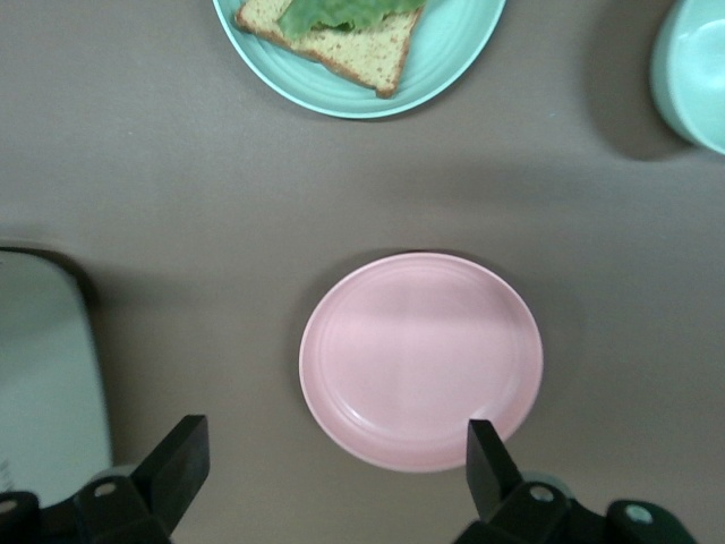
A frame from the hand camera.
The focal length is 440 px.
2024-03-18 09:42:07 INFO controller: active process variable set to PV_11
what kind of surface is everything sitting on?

a plain grey-brown tabletop

Is the closest approach of the TCP's axis to the pink plate at pixel [421, 362] within 3 cm? Answer yes or no.

no

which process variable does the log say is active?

PV_11

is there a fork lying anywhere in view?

no, no fork

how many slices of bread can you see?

there's one slice of bread.

